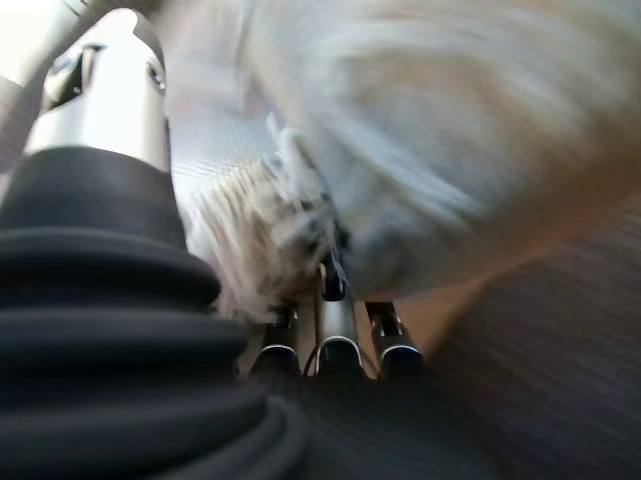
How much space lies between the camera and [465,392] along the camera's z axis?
0.23 m

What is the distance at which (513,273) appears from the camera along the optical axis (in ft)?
0.77

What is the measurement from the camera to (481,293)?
0.810ft

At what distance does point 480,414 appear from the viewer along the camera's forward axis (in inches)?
8.92

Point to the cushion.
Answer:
(421,131)
